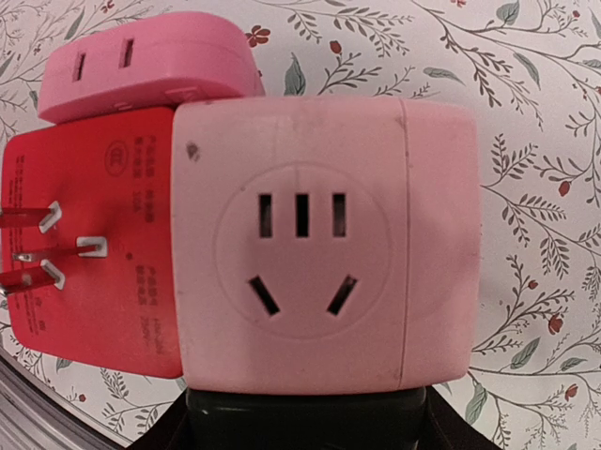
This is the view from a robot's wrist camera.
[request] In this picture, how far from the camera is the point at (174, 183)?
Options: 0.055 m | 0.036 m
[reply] 0.055 m
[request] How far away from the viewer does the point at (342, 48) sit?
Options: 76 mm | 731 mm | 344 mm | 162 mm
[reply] 162 mm
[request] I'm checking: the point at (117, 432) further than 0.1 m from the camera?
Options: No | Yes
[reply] Yes
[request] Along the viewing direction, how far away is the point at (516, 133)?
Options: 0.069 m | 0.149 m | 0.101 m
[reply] 0.149 m
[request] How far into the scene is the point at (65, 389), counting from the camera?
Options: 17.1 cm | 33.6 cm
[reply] 17.1 cm
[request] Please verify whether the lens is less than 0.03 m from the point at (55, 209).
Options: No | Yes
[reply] No
